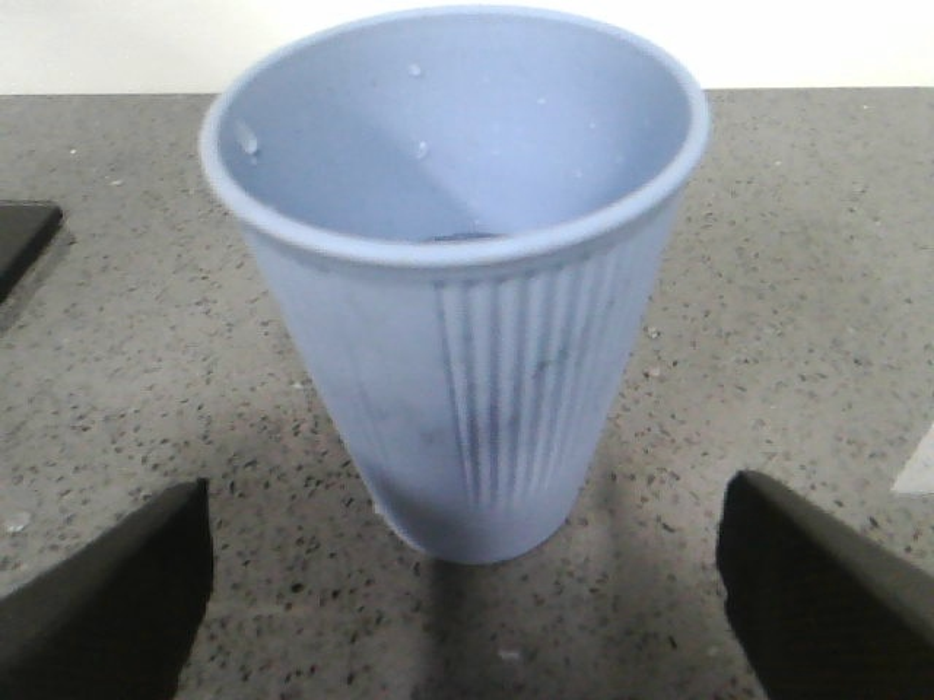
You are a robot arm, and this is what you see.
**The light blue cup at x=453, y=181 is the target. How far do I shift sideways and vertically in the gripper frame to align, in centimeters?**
0.4cm to the left, 4.6cm up

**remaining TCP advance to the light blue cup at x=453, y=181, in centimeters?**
6.7cm

